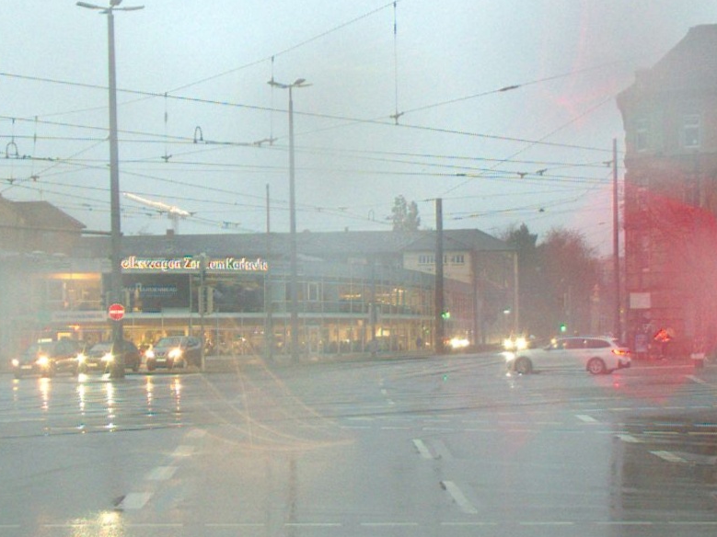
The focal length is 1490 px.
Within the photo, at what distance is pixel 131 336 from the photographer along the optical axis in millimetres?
56594

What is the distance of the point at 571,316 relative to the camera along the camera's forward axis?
64427 mm

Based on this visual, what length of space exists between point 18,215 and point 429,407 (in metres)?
29.9

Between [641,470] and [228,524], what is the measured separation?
39568mm

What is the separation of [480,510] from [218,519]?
2615 millimetres

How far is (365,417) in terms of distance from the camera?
89.2 feet

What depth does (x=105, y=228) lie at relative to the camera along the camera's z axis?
56.6 meters

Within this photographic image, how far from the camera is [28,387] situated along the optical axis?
55749 mm

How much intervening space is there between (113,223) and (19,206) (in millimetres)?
3613

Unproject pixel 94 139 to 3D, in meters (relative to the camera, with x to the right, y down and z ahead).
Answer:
(-10.02, -4.70, 56.26)

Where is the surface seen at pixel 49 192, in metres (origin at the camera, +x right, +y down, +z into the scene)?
(-11.75, -2.74, 56.08)

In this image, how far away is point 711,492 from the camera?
49.9m

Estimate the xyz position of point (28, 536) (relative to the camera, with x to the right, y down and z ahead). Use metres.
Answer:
(-2.67, 2.07, 11.84)

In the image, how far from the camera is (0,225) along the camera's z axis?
183ft

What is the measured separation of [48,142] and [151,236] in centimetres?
517

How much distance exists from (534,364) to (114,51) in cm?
1992

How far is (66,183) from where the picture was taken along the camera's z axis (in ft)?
184

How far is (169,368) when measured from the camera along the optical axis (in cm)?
5674
